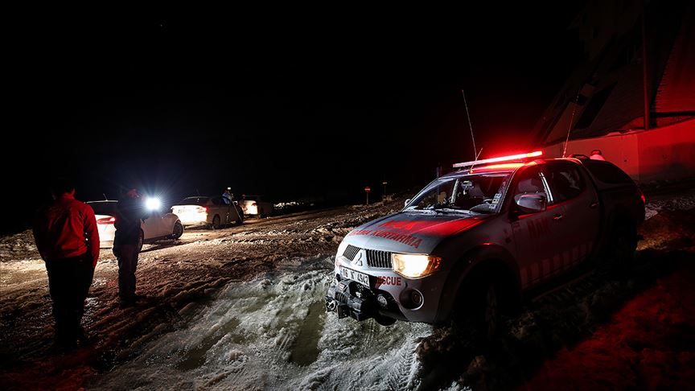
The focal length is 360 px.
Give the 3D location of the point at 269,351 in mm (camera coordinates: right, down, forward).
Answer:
(-848, 1683, 3887)

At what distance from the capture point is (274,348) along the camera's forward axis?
393 centimetres

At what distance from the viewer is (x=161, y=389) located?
3316mm

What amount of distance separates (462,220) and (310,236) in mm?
6786

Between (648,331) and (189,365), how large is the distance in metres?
4.52

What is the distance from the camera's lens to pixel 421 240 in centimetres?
327

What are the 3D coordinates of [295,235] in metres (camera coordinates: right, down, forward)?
(-1.52, 1.17, 10.52)

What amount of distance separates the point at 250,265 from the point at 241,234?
469cm

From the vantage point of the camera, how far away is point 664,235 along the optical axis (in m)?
6.59

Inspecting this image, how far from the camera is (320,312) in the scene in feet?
15.6

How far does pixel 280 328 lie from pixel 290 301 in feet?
2.57

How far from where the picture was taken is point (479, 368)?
9.75 feet

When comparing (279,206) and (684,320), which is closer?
(684,320)

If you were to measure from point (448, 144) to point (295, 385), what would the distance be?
5847cm

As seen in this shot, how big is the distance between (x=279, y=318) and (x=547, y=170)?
3.87 m

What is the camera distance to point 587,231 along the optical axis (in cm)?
441

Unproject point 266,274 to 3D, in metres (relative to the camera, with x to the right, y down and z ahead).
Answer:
(-1.45, 1.42, 6.45)

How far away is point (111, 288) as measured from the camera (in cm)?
627

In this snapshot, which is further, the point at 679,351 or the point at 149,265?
the point at 149,265

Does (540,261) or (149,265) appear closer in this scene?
(540,261)

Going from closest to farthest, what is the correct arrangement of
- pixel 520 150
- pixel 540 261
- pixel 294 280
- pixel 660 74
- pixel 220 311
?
1. pixel 540 261
2. pixel 220 311
3. pixel 294 280
4. pixel 660 74
5. pixel 520 150

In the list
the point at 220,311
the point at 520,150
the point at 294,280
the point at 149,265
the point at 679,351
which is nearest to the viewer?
the point at 679,351

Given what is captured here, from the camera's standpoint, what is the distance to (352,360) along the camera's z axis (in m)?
3.57
